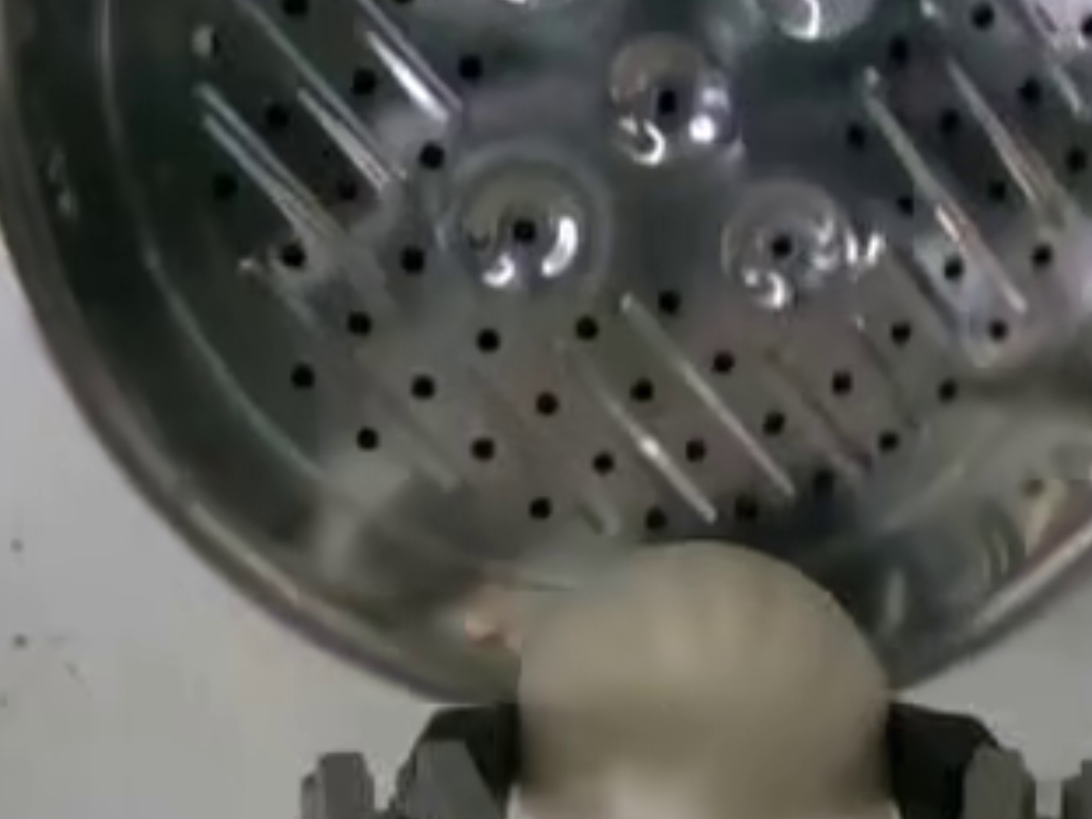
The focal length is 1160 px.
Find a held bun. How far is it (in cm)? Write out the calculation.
Position in the image: (687, 684)
Edge pixels: (519, 689), (887, 689)
Apparent span = 887 - 519 = 368 px
True span ≈ 7.4 cm
Distance = focal length · true span / apparent span = 1160 · 7.4 / 368 = 23.3 cm
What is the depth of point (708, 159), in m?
0.32
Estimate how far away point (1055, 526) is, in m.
0.30
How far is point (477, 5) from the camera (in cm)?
29.6
